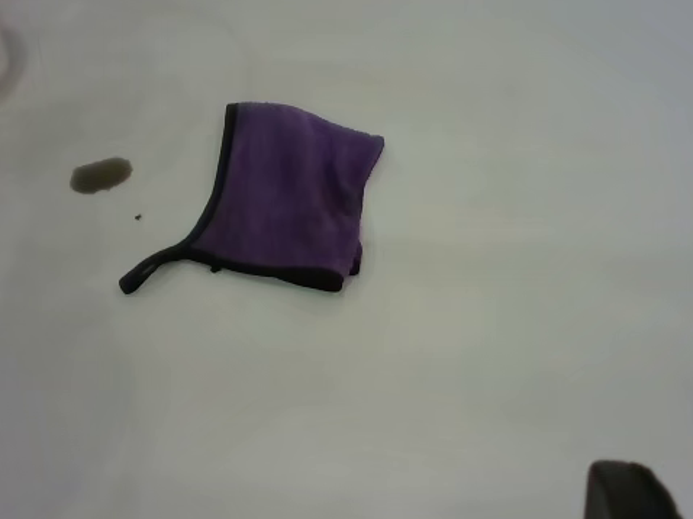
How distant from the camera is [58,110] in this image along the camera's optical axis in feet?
2.066

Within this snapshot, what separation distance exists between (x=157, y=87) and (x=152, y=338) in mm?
202

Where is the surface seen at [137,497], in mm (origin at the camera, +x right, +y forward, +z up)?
(-113, 479, -130)

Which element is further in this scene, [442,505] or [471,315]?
[471,315]

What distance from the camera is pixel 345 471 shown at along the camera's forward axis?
18.88 inches

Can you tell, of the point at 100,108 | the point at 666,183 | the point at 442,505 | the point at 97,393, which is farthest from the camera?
the point at 100,108

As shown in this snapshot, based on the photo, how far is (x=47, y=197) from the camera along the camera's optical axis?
590 mm

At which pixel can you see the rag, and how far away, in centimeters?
(290,194), 56.8 centimeters

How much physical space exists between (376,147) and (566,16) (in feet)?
0.610

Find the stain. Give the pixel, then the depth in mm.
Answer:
[100, 176], 598 mm

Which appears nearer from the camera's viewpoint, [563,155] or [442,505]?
[442,505]

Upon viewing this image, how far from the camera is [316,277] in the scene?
539mm

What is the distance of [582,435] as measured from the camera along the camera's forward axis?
1.585 feet

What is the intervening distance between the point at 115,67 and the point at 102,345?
0.744 ft

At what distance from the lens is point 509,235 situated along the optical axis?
1.819 ft

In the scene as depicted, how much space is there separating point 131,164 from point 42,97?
0.308 feet

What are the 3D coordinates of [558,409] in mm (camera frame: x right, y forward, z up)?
(119, 492, -84)

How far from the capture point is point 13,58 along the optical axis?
659mm

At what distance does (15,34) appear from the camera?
67.3 centimetres
